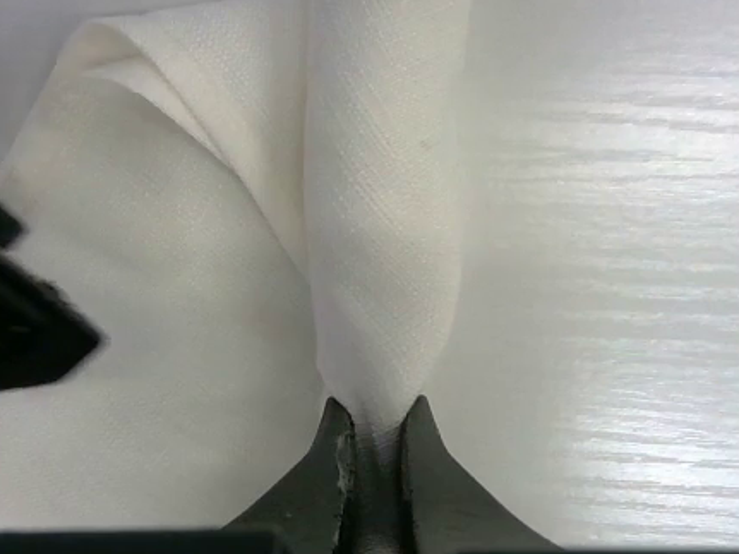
axial distance tip to the cloth near (228, 172) = 5 centimetres
the cloth near (228, 172) L-R distance from jaws = left: 4 centimetres
